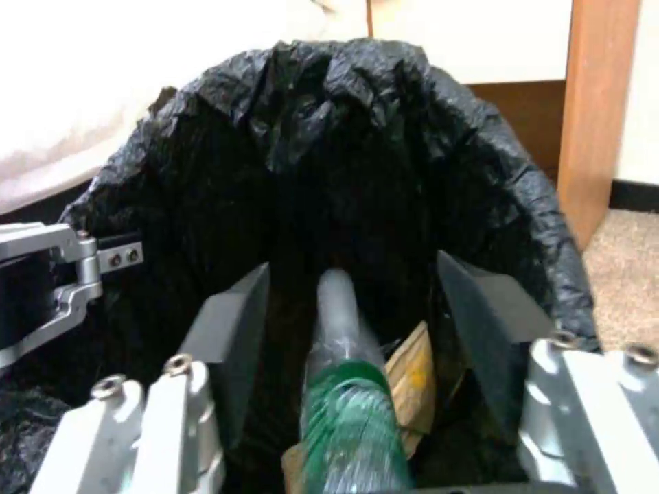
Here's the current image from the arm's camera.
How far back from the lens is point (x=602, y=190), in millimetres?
675 millimetres.
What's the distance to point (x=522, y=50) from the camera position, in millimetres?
511 millimetres.
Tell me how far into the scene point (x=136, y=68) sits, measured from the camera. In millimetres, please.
470 millimetres.
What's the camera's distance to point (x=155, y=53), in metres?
0.481 metres.
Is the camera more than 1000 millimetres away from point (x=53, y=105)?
No.
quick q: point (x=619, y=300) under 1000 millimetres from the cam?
Yes.
